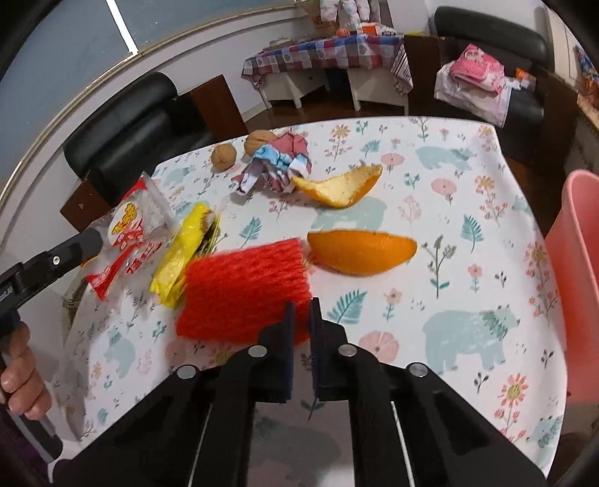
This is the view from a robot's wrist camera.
less depth (the spot at pixel (289, 75) vs the spot at pixel (397, 102)): spot at pixel (397, 102)
camera depth of the spot at pixel (133, 250) (centimetres): 12
the spot at pixel (264, 216) camera distance (centimetres): 20
estimated depth of the spot at pixel (162, 169) (centimetres): 34
